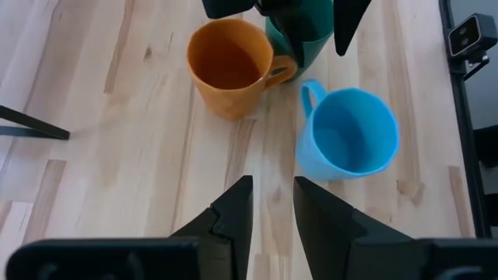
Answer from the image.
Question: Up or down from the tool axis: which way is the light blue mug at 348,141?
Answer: down

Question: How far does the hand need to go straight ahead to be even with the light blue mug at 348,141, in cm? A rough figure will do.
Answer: approx. 21 cm

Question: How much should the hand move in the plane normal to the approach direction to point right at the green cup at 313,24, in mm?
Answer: right: 66 mm, then up: 86 mm

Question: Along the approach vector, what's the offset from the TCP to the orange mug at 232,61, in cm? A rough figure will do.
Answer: approx. 24 cm

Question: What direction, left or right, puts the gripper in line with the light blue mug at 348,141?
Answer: right

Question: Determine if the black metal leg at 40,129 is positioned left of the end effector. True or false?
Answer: true

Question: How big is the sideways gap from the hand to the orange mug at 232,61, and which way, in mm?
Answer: left: 35 mm

